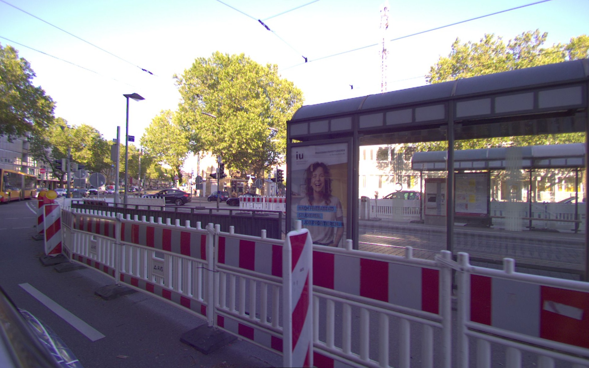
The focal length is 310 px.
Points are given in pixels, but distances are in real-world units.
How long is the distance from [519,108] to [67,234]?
25.5ft

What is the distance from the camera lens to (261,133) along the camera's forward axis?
45.9 metres

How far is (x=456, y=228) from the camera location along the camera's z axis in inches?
157

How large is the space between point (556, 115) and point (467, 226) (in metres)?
8.91

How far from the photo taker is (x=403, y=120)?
14.4 ft

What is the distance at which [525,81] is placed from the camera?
361cm

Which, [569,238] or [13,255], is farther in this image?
[569,238]

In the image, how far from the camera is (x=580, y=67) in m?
3.47

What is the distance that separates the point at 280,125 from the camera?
51.3 metres

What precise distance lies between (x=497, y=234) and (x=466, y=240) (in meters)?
1.45

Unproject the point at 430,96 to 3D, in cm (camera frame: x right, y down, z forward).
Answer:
(195, -116, 424)

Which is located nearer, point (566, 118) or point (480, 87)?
point (480, 87)

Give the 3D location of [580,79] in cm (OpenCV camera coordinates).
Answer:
(317, -110, 334)

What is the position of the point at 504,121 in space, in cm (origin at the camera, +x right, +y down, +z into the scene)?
(359, -99, 511)

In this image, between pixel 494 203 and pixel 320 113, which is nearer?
pixel 320 113

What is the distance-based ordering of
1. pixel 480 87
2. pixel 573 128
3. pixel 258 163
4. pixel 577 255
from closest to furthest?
1. pixel 480 87
2. pixel 573 128
3. pixel 577 255
4. pixel 258 163

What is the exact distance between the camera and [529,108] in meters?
3.61

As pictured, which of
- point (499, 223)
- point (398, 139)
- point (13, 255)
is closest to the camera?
point (398, 139)

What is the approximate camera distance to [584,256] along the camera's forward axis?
7.47 metres

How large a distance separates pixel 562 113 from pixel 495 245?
5.31 metres

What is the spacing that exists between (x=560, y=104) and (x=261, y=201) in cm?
1501

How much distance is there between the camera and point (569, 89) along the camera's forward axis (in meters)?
3.40

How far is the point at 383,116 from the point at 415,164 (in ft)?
28.7
